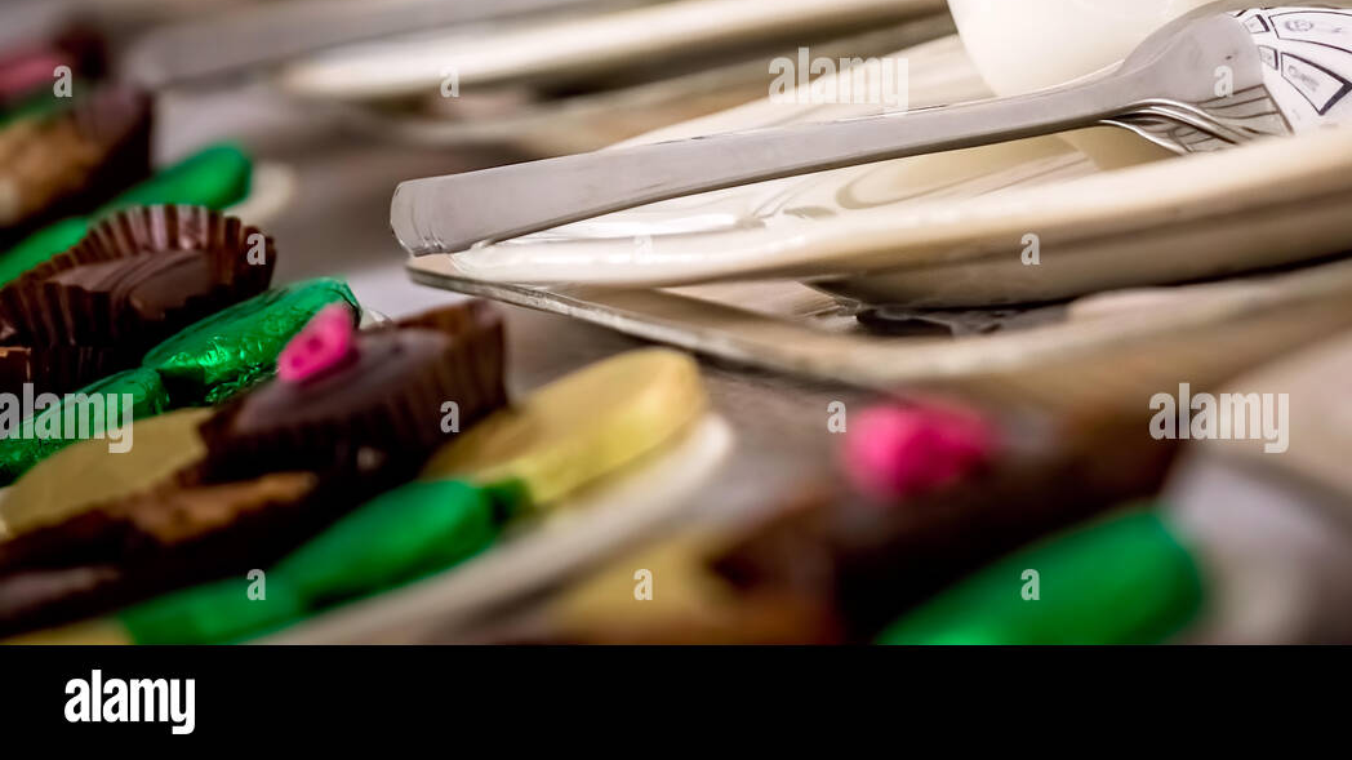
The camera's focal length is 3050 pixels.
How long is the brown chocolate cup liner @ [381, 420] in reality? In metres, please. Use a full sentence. End to end, the brown chocolate cup liner @ [381, 420] spans about 0.038m.
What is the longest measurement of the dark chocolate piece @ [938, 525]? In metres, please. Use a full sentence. The physical length of the dark chocolate piece @ [938, 525] comes to roughly 0.046m.
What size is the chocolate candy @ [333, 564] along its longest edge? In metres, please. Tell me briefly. Tip to tip, the chocolate candy @ [333, 564] measures about 0.043m.
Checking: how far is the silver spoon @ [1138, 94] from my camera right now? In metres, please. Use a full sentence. The camera's distance to the silver spoon @ [1138, 94] comes out to 0.378m.
